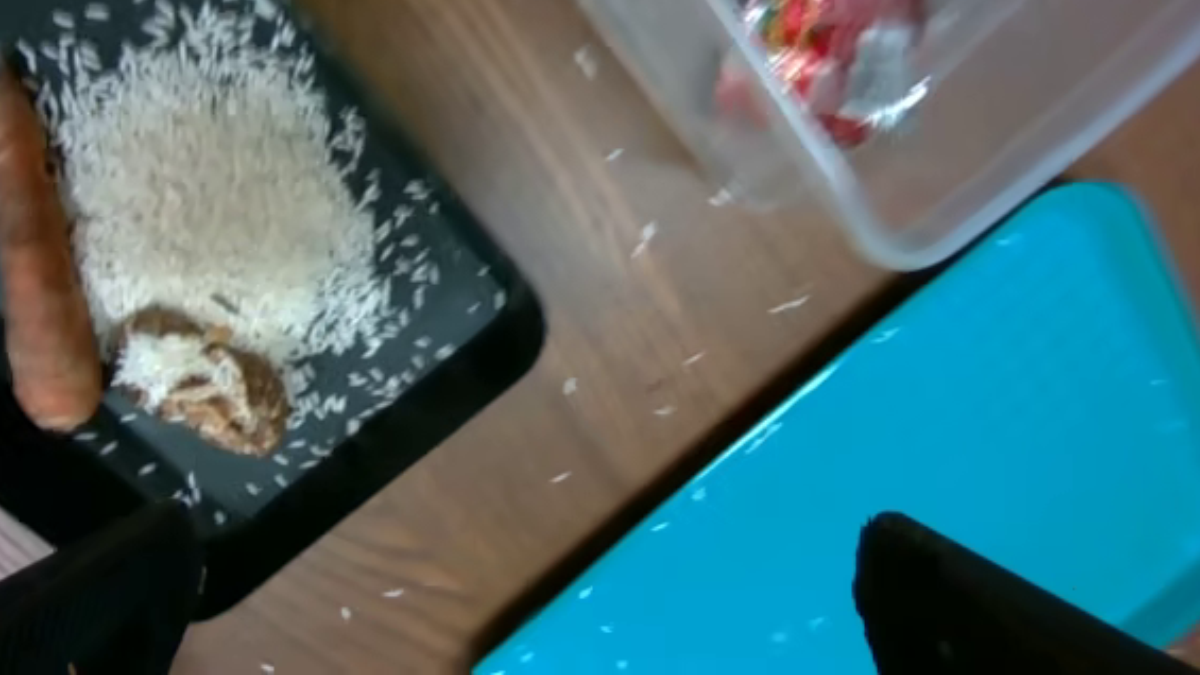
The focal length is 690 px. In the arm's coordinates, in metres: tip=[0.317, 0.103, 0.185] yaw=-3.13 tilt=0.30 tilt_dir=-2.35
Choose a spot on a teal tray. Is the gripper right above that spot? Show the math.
Teal tray: at (1003, 419)
Going straight down, the gripper lands at: (425, 266)
Gap right in the image ~ 0.293 m
Gap up in the image ~ -0.089 m
Image right, in the arm's axes = (cos(yaw), sin(yaw)) = (cos(-3.13), sin(-3.13)) = (-1.000, -0.012)
Image up, in the arm's axes = (-sin(yaw), cos(yaw)) = (0.012, -1.000)
Move = gap right * image right + gap up * image up = 0.293 * (-1.000, -0.012) + (-0.089) * (0.012, -1.000) = (-0.294, 0.085) m
Target = tip + move = (0.317, 0.103) + (-0.294, 0.085) = (0.023, 0.188) m
Length of the move = sqrt((-0.294)**2 + 0.085**2) = 0.306 m
Lined up (within 0.02 m)? 0.306 >= 0.02, so no
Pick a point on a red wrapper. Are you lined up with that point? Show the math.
Red wrapper: at (833, 15)
Going straight down, the gripper lands at: (425, 266)
Gap right in the image ~ 0.150 m
Gap up in the image ~ 0.096 m
Image right, in the arm's axes = (cos(yaw), sin(yaw)) = (cos(-3.13), sin(-3.13)) = (-1.000, -0.012)
Image up, in the arm's axes = (-sin(yaw), cos(yaw)) = (0.012, -1.000)
Move = gap right * image right + gap up * image up = 0.150 * (-1.000, -0.012) + 0.096 * (0.012, -1.000) = (-0.149, -0.098) m
Target = tip + move = (0.317, 0.103) + (-0.149, -0.098) = (0.168, 0.005) m
Length of the move = sqrt((-0.149)**2 + (-0.098)**2) = 0.178 m
Lined up (within 0.02 m)? 0.178 >= 0.02, so no
